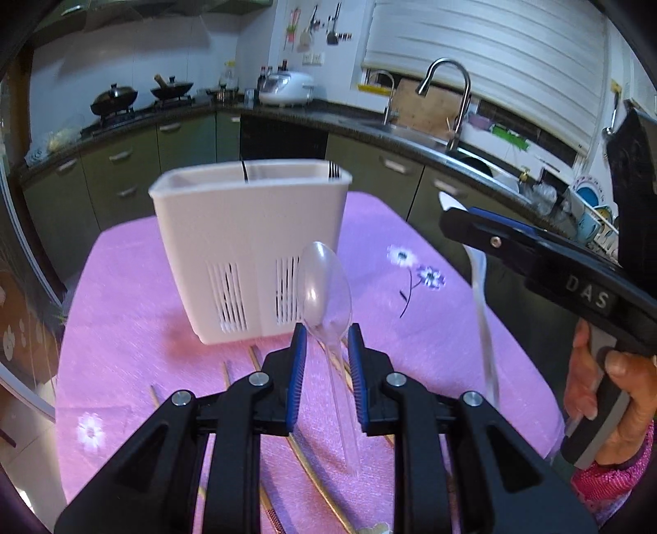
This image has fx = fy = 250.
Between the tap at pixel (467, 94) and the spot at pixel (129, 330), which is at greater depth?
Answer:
The tap at pixel (467, 94).
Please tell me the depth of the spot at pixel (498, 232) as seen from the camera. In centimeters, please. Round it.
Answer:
11 centimeters.
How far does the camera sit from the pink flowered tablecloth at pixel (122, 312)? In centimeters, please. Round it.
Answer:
23 centimeters.
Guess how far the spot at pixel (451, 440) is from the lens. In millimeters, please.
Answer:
61 millimeters.
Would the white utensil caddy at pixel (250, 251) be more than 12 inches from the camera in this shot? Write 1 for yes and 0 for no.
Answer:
0
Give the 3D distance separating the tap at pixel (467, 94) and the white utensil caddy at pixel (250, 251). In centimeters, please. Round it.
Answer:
120 centimeters.
